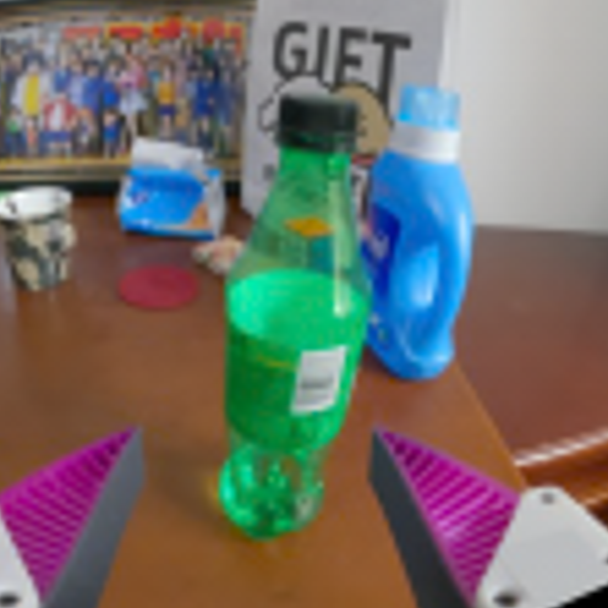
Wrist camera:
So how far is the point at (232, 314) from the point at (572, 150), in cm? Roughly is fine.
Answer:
107 cm.
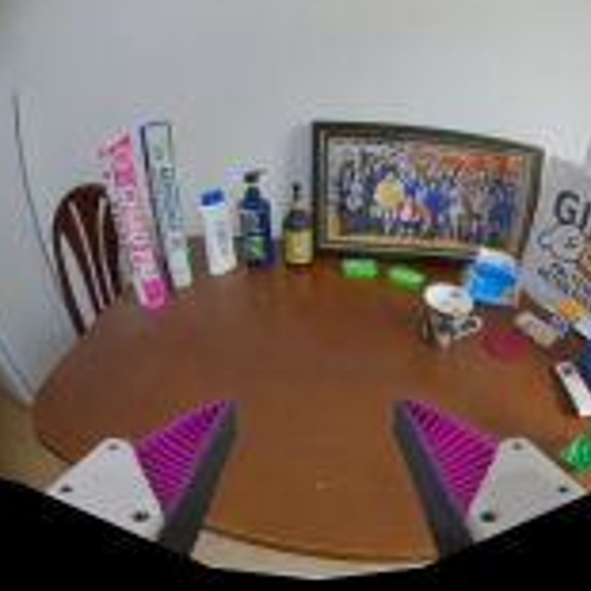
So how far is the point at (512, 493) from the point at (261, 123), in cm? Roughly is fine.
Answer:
91 cm.
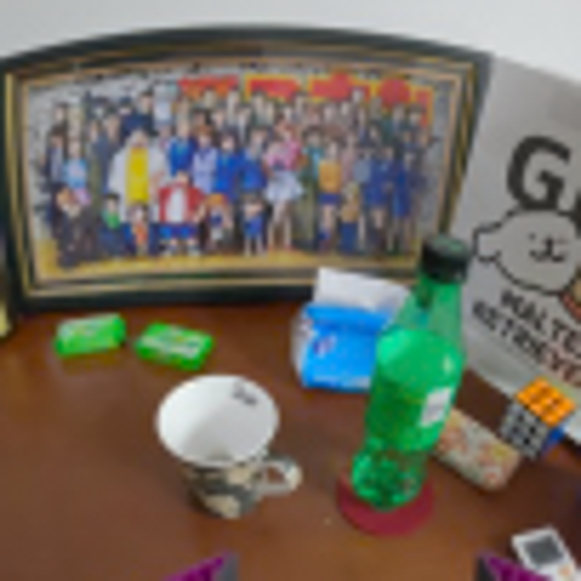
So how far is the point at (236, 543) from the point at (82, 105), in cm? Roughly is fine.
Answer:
52 cm.
